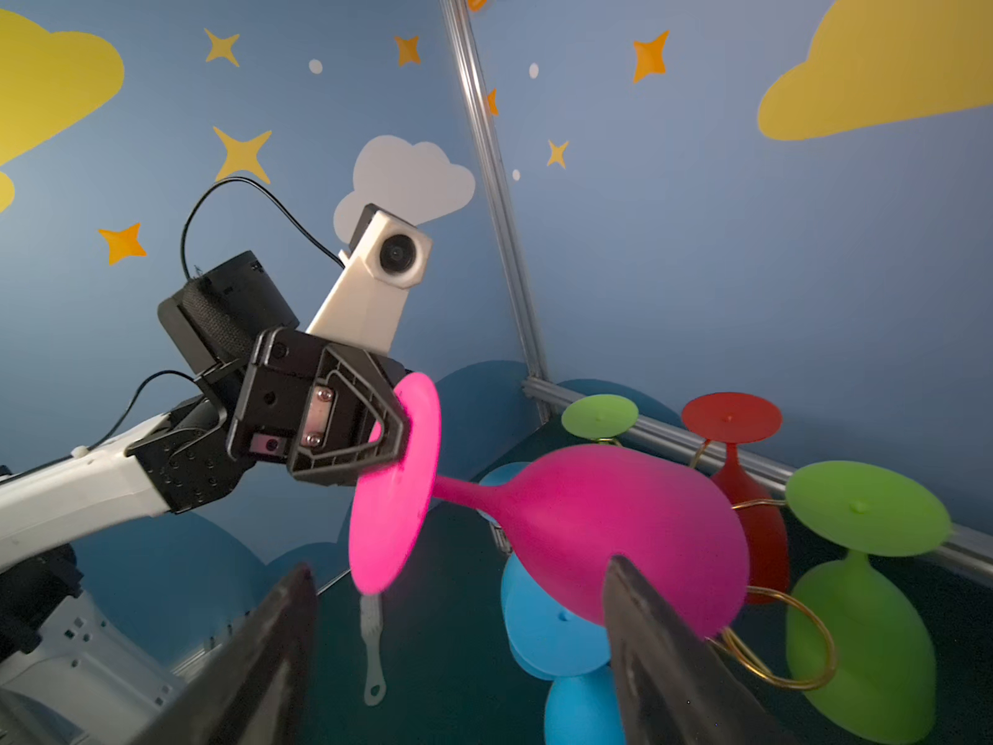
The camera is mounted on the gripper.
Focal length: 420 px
The sideways correction needed to align the end effector with the pink bowl seen at (593, 522) is 6.1 centimeters to the right.
As far as I can tell, the pink bowl seen at (593, 522) is 17.3 centimeters from the camera.
